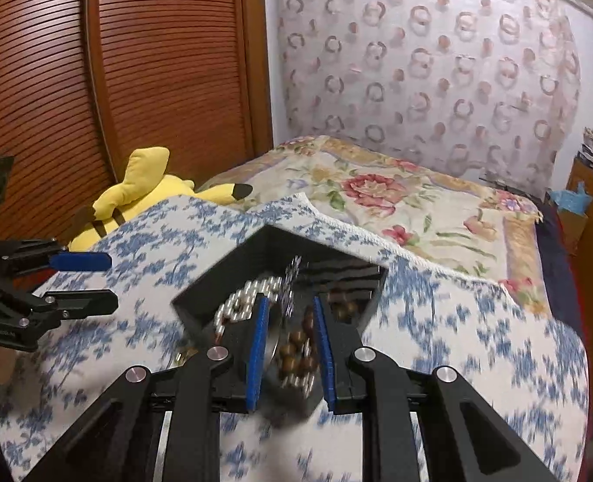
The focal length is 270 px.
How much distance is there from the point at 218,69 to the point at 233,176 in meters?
0.50

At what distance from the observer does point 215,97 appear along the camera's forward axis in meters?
1.00

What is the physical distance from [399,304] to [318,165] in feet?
3.29

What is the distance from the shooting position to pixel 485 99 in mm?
1278

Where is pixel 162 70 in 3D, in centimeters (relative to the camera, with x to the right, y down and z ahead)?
(-47.7, -61.0, 72.9)

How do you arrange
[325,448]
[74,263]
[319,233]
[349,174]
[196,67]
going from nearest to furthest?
1. [325,448]
2. [74,263]
3. [319,233]
4. [196,67]
5. [349,174]

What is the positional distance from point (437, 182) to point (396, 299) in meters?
1.01

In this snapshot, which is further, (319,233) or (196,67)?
(196,67)

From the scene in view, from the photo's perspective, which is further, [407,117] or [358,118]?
[358,118]

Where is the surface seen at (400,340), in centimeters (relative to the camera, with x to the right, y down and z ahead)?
(9.5, 9.0, 21.9)

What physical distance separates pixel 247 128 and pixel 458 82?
1.43m

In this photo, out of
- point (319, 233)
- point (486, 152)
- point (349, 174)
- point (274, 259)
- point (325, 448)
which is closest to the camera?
point (325, 448)

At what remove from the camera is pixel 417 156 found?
1789 millimetres

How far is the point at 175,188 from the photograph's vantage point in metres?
0.65

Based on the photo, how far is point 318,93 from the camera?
1890 millimetres

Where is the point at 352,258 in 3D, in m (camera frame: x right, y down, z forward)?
(0.048, 0.015, 0.226)

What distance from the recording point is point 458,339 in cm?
21.0

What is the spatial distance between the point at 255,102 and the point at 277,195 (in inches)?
24.04

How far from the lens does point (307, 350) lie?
20.1 centimetres

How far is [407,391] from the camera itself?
0.215 ft

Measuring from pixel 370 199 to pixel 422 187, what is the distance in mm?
277

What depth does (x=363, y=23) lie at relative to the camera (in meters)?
1.39
